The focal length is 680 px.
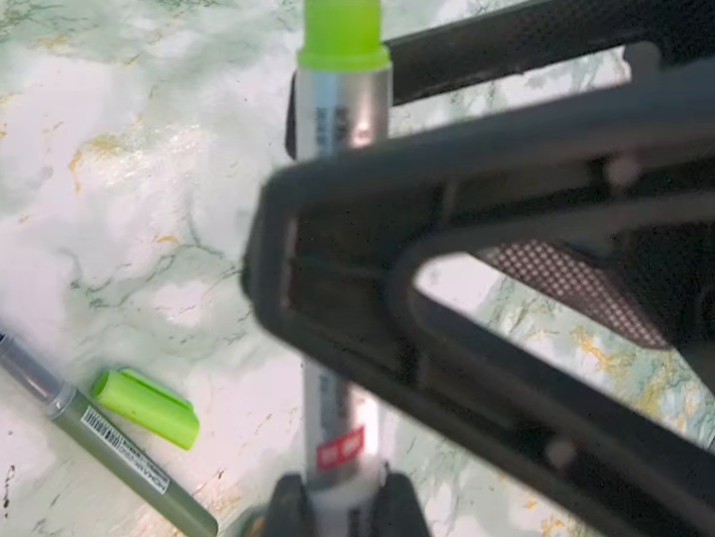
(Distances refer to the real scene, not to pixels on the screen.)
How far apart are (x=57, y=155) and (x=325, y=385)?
189 millimetres

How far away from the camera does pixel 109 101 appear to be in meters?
0.25

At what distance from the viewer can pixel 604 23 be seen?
0.10 metres

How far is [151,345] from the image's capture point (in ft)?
0.87

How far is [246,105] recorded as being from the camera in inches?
11.18

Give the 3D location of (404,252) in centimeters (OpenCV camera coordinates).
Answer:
(0.4, -0.2, 6.4)

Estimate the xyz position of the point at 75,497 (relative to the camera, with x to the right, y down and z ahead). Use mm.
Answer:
(-98, 70, 251)

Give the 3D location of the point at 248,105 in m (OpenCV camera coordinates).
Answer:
(-0.046, -0.067, 0.284)

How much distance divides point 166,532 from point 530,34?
0.23 metres

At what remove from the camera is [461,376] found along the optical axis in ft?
0.22

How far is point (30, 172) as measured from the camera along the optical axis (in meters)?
0.23

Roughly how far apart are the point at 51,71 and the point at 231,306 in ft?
0.37

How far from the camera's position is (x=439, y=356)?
66 millimetres

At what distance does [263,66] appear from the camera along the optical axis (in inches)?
11.36

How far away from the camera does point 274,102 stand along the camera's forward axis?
29.3cm
